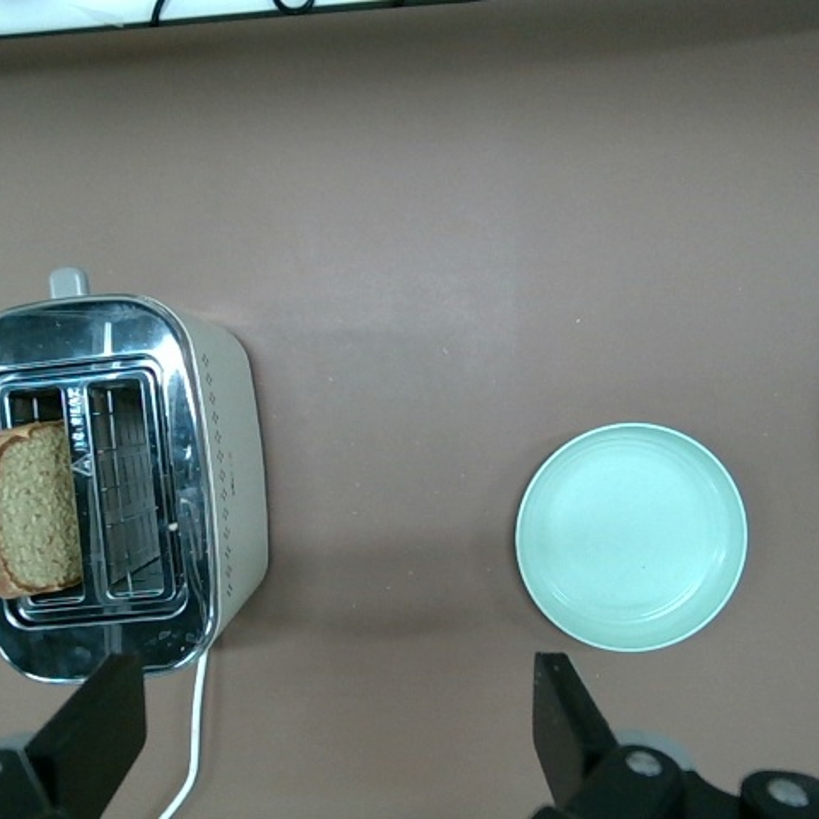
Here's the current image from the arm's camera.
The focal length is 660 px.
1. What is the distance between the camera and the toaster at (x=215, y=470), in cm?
43.5 cm
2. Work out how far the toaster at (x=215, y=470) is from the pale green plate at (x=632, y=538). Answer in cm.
37.0 cm
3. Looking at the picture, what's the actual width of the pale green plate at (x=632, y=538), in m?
0.202 m
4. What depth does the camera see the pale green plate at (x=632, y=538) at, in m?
0.584 m
